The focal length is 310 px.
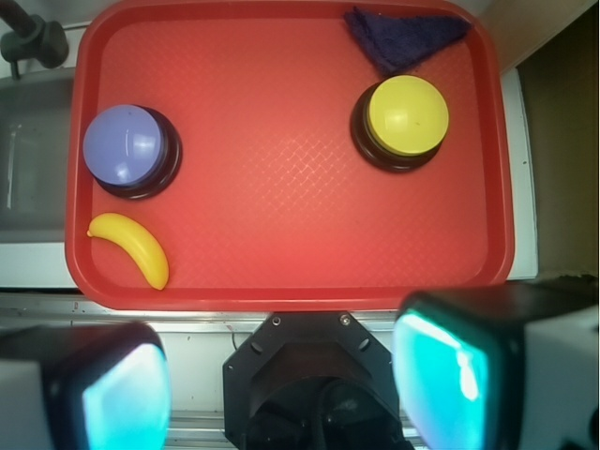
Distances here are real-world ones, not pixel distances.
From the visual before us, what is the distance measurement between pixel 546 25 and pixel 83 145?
1.329ft

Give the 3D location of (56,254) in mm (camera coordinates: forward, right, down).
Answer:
(287, -221, 24)

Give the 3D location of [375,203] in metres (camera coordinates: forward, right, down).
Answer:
(0.289, 0.085, -0.024)

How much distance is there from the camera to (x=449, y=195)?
29.2 cm

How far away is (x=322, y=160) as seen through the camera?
0.29 meters

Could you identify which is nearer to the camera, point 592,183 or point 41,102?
point 592,183

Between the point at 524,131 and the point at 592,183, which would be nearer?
the point at 592,183

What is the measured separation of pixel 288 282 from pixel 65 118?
320 mm

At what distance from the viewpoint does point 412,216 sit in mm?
290

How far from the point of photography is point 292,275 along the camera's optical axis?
284mm

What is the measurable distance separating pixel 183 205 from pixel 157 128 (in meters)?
0.07

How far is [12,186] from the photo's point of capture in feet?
1.10

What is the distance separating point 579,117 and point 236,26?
328mm

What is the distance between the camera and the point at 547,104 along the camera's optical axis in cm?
27.4

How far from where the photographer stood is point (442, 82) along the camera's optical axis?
0.977 feet

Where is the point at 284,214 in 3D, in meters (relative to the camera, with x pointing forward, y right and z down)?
(0.287, 0.000, -0.014)

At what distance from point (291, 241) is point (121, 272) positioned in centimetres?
15.9

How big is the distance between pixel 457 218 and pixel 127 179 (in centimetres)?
29.9

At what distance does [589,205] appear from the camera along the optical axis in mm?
240

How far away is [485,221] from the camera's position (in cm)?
29.2

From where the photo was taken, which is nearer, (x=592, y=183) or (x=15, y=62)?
(x=592, y=183)
